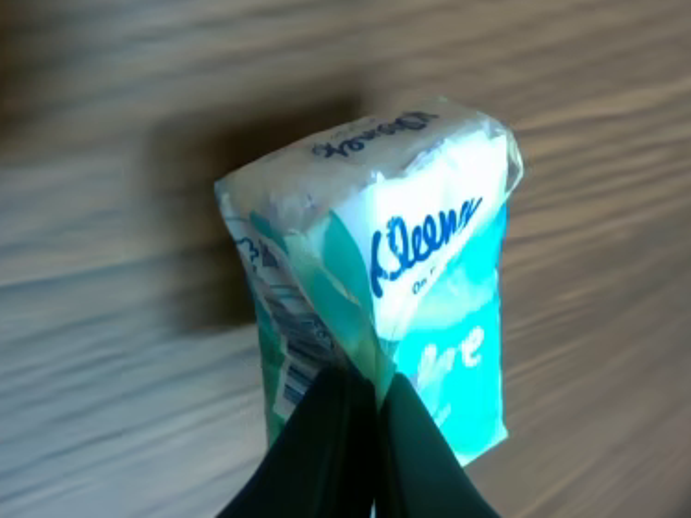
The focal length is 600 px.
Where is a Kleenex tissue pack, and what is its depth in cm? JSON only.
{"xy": [364, 213], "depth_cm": 8.4}
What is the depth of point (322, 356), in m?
0.092
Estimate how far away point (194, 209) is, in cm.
12.5
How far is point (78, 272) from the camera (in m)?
0.116
